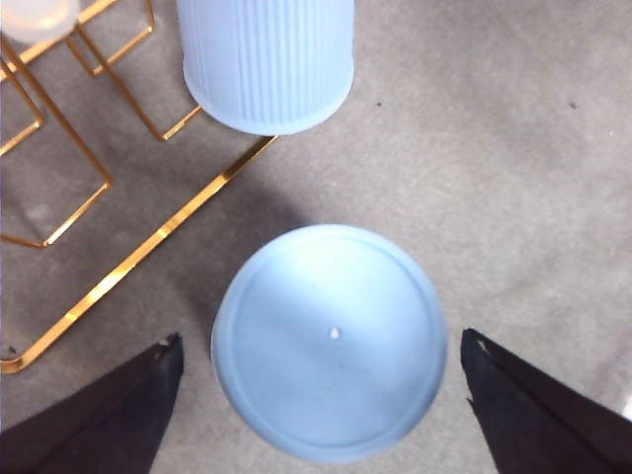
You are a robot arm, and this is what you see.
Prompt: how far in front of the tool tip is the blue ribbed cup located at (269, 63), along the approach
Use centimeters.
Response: 8.4 centimeters.

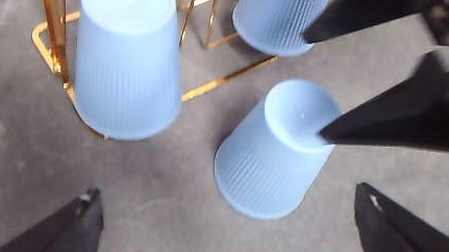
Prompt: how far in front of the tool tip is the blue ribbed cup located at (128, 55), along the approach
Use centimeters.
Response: 17.6 centimeters.

